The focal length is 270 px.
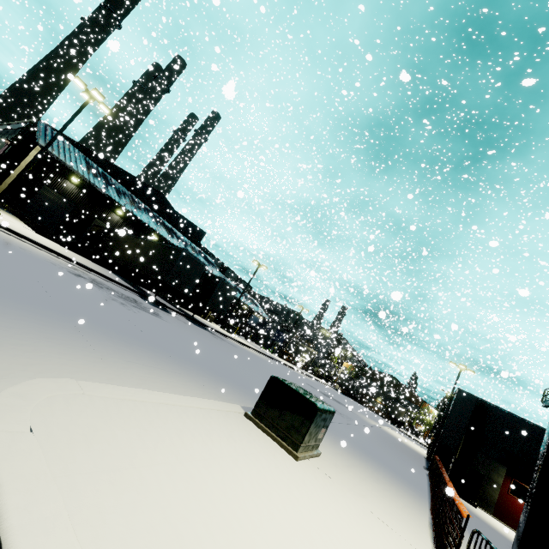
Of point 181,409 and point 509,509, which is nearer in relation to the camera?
point 181,409

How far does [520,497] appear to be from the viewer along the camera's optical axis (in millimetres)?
13578

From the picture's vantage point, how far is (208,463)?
348 centimetres

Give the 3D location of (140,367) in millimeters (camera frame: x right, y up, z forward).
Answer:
(-3049, -2114, 6234)

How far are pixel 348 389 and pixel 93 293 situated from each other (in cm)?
6158

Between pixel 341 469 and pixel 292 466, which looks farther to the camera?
pixel 341 469

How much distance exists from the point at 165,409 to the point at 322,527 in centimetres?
268

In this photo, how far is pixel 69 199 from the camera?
2694 cm

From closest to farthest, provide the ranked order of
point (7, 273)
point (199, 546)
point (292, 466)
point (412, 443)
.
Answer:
point (199, 546) < point (292, 466) < point (7, 273) < point (412, 443)

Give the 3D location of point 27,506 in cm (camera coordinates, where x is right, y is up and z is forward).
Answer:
(-159, -149, 176)

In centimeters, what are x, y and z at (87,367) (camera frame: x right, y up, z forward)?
(-325, -162, 479)

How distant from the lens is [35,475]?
1.99 metres

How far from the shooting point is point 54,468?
2.17 metres

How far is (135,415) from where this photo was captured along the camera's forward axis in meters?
3.59

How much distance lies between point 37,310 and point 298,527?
6.54m

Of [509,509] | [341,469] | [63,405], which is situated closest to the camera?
[63,405]

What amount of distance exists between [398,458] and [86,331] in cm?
1472

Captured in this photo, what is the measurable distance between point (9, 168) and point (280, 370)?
29.9m

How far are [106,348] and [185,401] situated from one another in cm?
263

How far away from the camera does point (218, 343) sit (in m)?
19.8

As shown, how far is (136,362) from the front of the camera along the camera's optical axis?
6434 mm

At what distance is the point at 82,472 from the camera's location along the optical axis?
2.28 metres
